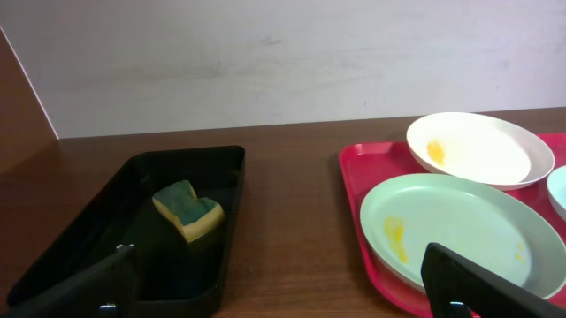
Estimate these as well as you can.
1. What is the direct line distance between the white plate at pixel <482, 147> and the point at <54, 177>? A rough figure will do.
73 cm.
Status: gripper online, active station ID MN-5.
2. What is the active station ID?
The active station ID is MN-5.
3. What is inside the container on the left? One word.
Sponge
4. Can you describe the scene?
A brown wooden table stands against a pale wall. On the left is a black tray holding a green and yellow sponge. On the right, a red tray holds light-coloured plates with yellow stains.
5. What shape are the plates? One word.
Round
